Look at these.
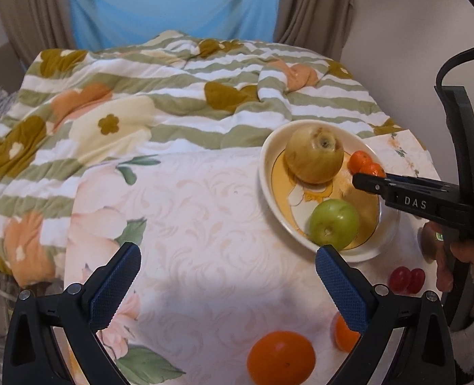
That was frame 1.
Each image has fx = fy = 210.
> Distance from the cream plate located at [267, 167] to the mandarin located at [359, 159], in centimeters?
13.8 cm
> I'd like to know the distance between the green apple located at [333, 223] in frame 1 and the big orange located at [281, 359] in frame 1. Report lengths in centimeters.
12.9 cm
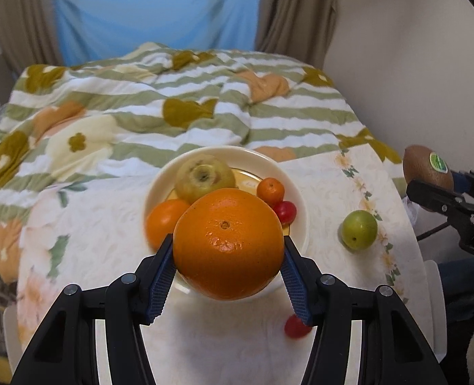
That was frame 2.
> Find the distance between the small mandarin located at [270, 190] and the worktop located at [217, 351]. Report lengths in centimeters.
20.3 cm
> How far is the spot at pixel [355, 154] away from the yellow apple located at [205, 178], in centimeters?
30.3 cm
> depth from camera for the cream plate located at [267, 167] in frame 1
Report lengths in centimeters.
23.3 cm
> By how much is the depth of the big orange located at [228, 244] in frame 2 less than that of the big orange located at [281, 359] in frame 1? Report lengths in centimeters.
3.6 cm
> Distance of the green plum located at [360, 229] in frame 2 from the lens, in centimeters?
23.2 cm
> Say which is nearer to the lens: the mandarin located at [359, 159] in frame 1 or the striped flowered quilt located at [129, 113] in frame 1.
the mandarin
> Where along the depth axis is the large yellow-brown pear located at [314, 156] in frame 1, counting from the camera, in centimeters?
21.2 cm
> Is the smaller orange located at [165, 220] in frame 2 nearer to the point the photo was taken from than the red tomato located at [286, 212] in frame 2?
yes
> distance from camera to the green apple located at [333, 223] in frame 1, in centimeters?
18.1 cm
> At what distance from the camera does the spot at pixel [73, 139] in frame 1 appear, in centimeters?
45.4 cm
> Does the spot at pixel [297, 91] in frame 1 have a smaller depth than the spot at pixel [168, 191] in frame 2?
no
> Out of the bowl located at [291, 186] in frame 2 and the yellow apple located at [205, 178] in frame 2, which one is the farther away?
the bowl
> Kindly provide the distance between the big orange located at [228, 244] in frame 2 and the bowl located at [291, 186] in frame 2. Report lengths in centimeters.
20.0 cm
